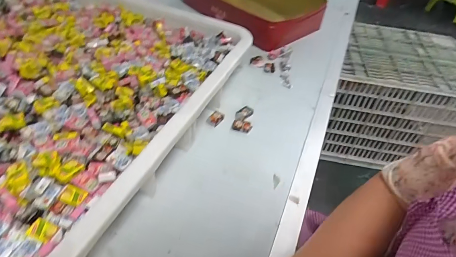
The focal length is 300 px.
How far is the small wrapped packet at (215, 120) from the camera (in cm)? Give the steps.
Opposite edges: (221, 112), (210, 125)
True span ≈ 2.5 cm
Apparent span = sqrt((221 - 210)^2 + (125 - 112)^2) = 17 px
Depth = focal length * true span / apparent span = 300 * 2.5 / 17 = 44.1 cm
